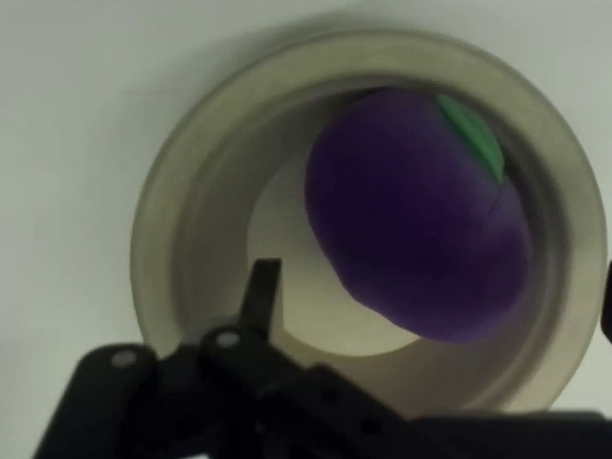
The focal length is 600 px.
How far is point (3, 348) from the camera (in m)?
0.234
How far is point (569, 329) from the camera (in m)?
0.207
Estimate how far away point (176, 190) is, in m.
0.192
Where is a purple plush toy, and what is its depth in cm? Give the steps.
Position in the image: (412, 197)
Edge pixels: (368, 94), (467, 340)
Size in pixels = sqrt((467 - 368)^2 + (340 - 94)^2) = 265 px
Actual size ≈ 8.1 cm
Depth = focal length * actual size / size in pixels = 600 * 8.1 / 265 = 18.3 cm
